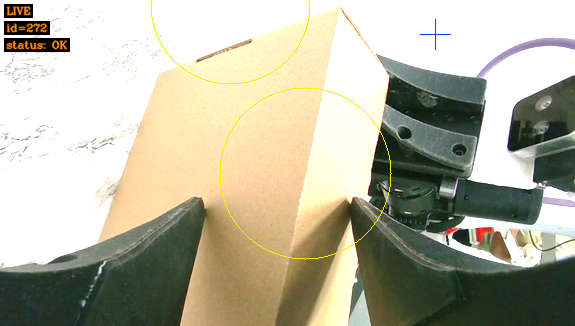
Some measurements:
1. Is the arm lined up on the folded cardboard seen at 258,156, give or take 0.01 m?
Nope
